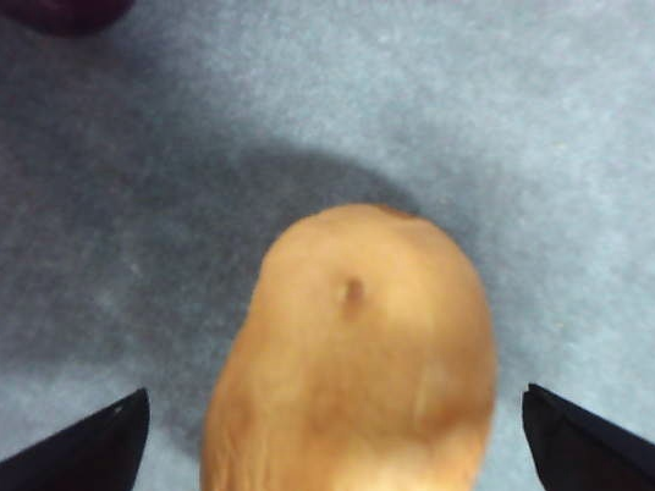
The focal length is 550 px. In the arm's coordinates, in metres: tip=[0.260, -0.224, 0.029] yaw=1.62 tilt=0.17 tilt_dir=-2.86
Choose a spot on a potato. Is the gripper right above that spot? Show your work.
Potato: at (353, 391)
Where the gripper would land: (337, 406)
Gap right in the image ≈ 0.005 m
Gap up in the image ≈ 0.016 m
Image right, in the arm's axes = (cos(yaw), sin(yaw)) = (cos(1.62), sin(1.62)) = (-0.049, 0.999)
Image up, in the arm's axes = (-sin(yaw), cos(yaw)) = (-0.999, -0.049)
Move = gap right × image right + gap up × image up = 0.005 × (-0.049, 0.999) + 0.016 × (-0.999, -0.049) = (-0.016, 0.004) m
New position = tip + move = (0.260, -0.224) + (-0.016, 0.004) = (0.244, -0.220) m
Length of the move = √((-0.016)² + 0.004²) = 0.016 m
Lined up (within 0.02 m)? 0.016 < 0.02, so yes
